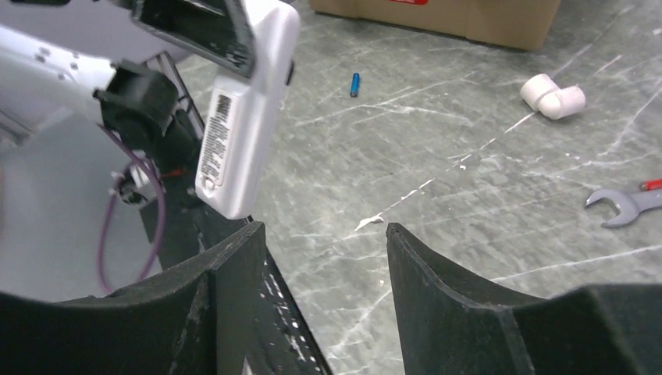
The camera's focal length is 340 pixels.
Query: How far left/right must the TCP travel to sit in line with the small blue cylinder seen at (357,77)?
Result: right: 3.5cm
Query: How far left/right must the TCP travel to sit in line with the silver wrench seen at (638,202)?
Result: right: 32.1cm
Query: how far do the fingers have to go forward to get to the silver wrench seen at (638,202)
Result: approximately 13.2cm
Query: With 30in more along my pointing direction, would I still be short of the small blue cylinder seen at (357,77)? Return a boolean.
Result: false
